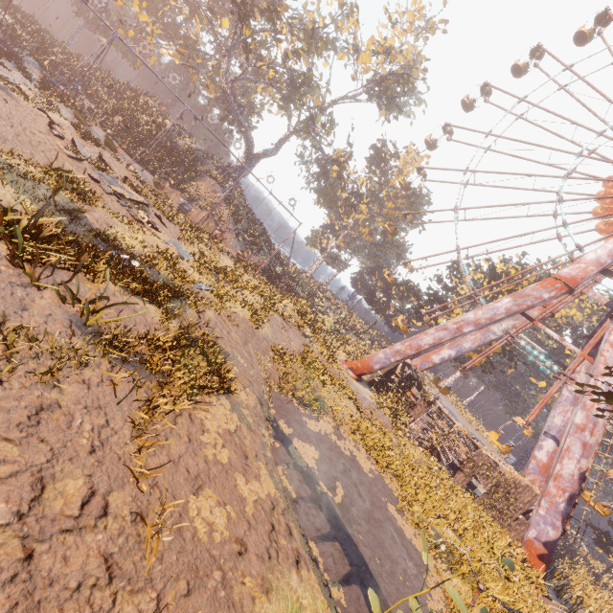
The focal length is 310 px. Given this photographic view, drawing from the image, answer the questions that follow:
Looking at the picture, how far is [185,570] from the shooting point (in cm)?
398

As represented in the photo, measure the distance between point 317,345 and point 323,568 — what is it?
15.8 metres

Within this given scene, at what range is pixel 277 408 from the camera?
1088 cm

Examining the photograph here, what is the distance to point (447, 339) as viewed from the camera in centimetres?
2295

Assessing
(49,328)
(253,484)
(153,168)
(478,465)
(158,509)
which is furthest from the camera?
(153,168)

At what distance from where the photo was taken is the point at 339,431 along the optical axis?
547 inches

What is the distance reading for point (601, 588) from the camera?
29.0 meters

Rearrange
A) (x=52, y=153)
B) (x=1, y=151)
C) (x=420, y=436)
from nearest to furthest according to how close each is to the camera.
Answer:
(x=1, y=151) → (x=52, y=153) → (x=420, y=436)

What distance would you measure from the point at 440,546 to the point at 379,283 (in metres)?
49.9

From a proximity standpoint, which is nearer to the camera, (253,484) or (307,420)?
(253,484)

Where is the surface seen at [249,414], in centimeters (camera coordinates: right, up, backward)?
(-152, -288, -818)

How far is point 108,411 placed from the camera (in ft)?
16.2

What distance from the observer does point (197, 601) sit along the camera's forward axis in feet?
12.5

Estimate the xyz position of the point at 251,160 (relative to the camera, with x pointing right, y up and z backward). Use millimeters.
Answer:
(-6929, 18377, -38562)

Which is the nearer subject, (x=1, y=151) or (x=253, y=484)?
(x=253, y=484)

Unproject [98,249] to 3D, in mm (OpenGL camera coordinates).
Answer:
(-5331, 1458, -7844)

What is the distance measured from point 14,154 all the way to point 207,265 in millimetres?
8471

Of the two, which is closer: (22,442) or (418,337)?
(22,442)

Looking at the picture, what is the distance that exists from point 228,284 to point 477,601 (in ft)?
51.9

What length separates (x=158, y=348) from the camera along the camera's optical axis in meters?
7.00

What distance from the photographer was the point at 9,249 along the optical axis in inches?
230

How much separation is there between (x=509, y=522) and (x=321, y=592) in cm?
2077

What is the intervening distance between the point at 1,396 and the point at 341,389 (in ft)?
49.2
